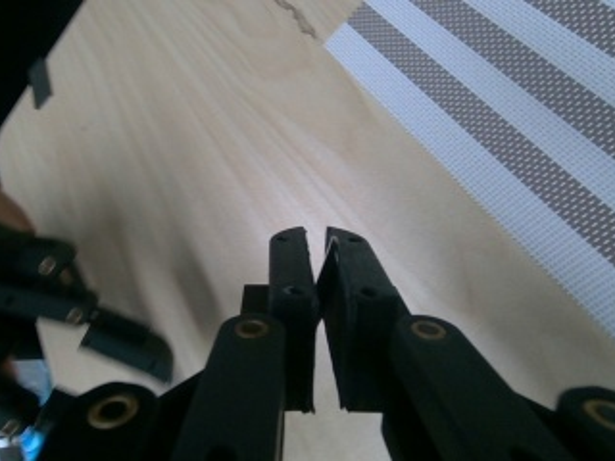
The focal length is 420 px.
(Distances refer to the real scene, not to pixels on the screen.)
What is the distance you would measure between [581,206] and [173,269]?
18.3cm

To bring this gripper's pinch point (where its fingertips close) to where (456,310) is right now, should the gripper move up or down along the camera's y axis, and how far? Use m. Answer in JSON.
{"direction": "down", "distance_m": 0.022}

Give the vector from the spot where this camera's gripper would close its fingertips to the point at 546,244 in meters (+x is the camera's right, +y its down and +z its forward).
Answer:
(0.079, -0.002, 0.031)

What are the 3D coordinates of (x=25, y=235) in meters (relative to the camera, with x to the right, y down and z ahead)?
(-0.104, 0.002, 0.145)

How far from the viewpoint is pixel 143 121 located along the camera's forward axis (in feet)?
0.84

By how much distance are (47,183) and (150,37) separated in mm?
136

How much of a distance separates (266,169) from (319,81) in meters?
0.05

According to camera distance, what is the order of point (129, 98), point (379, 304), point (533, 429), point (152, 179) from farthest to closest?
1. point (129, 98)
2. point (152, 179)
3. point (379, 304)
4. point (533, 429)

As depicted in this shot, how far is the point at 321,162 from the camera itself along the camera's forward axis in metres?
0.19

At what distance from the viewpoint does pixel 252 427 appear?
0.05m

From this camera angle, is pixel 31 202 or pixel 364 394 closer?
pixel 364 394

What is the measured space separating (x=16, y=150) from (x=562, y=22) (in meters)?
0.38

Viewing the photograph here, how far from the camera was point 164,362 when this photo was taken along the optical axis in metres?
0.17

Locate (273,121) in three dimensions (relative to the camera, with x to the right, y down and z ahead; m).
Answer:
(-0.017, -0.054, 0.206)

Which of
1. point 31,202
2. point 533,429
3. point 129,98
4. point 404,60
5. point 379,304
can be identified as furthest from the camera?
point 31,202

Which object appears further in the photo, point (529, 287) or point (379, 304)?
point (529, 287)

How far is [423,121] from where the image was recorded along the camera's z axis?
170 millimetres

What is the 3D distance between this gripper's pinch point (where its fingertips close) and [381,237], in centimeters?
6.6

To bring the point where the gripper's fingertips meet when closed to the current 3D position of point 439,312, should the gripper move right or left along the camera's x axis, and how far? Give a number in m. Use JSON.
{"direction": "right", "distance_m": 0.048}

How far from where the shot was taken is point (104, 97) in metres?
0.28

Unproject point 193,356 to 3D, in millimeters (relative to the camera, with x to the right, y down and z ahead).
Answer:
(-58, 64, 208)

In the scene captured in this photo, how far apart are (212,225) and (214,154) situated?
0.128ft

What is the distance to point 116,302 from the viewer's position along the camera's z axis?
24.1 cm

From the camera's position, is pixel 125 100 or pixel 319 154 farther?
pixel 125 100

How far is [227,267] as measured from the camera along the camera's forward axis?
0.21 m

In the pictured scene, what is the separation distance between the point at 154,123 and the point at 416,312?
188mm

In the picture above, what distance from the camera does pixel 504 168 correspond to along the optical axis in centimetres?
15.4
